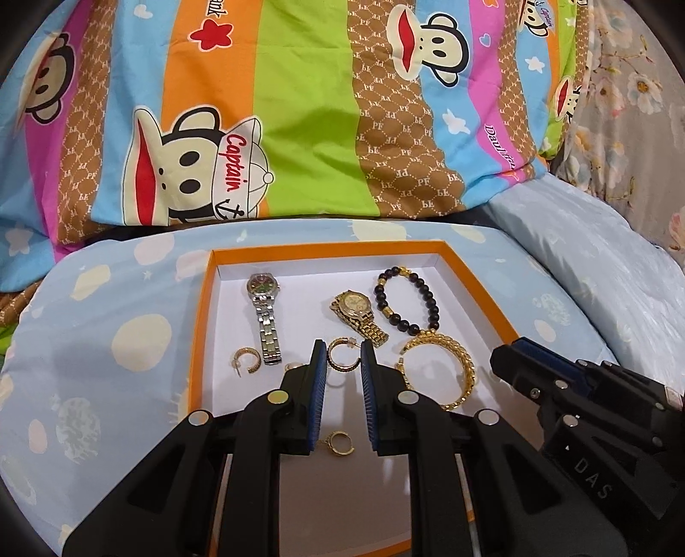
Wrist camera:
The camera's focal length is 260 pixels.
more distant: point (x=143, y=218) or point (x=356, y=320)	point (x=143, y=218)
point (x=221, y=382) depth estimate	0.14 meters
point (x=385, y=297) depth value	0.20 meters
